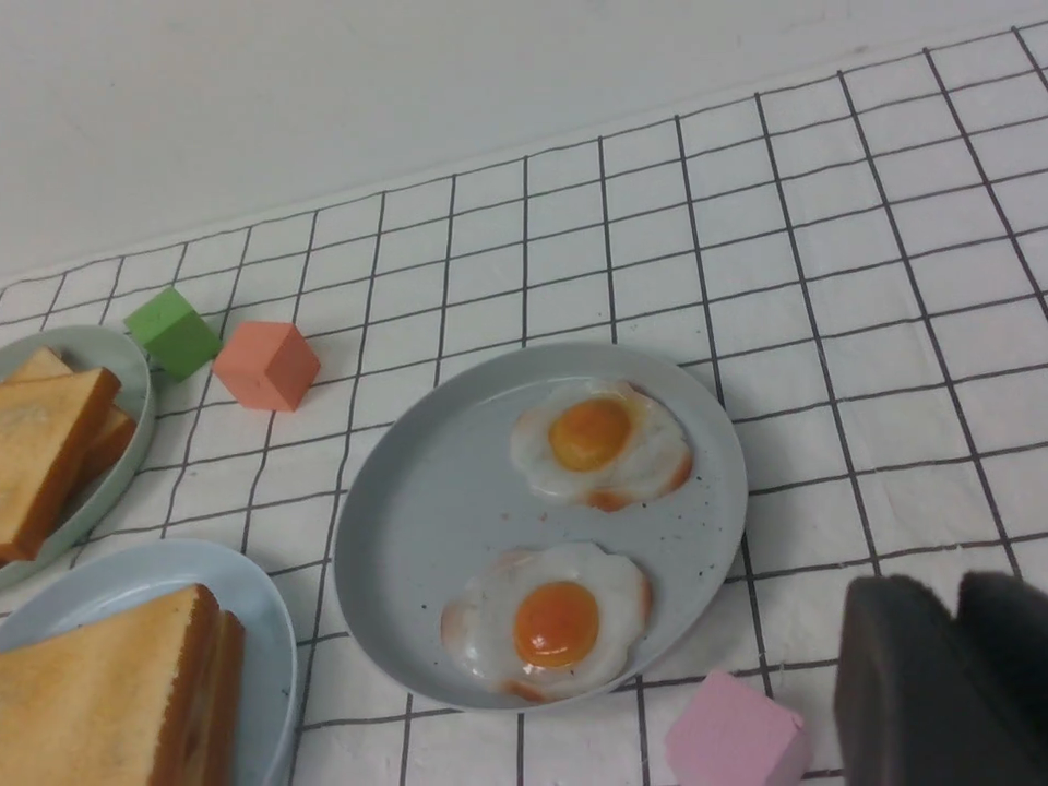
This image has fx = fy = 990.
### For the toast located at [96, 707] to end up at the pink cube located at [266, 367], does it shift right or left?
right

### At a 3 cm opening, is the pink cube located at [266, 367] narrow enough for the gripper fingers?
no

### Which side of the image would the grey plate located at [441, 509] move toward on its way to the pink block located at [737, 738], the left or the right?
right

### which way does the pink cube located at [266, 367] move in the image to get to the pink block located at [737, 738], up or down?
down

### depth relative to the camera, the pink cube located at [266, 367] vs the pink block located at [737, 738]: farther or closer?
farther

### Is the grey plate located at [441, 509] down or up from the toast located at [96, 707], going by the image?
up

